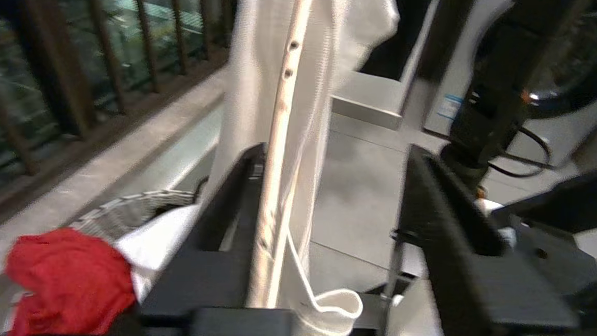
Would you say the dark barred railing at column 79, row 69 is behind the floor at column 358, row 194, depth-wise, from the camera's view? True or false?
False

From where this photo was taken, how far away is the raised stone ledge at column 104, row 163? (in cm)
Measured from the camera, the raised stone ledge at column 104, row 163 is 84.7 cm away.

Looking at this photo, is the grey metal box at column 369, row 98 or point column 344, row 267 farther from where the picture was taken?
Comparing the grey metal box at column 369, row 98 with point column 344, row 267, the object at greater depth is the grey metal box at column 369, row 98.

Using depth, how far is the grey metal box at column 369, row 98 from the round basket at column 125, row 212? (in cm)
distance from the grey metal box at column 369, row 98 to the round basket at column 125, row 212 is roughly 116.5 cm

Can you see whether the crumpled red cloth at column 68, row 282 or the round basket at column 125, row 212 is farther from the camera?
Seen from the camera, of the crumpled red cloth at column 68, row 282 and the round basket at column 125, row 212 the further one is the round basket.

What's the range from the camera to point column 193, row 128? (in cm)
The picture puts point column 193, row 128 at a depth of 101.0 cm.

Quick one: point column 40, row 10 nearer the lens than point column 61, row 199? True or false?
True

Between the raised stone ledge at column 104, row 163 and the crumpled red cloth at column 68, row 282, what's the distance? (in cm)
The raised stone ledge at column 104, row 163 and the crumpled red cloth at column 68, row 282 are 39.0 cm apart.

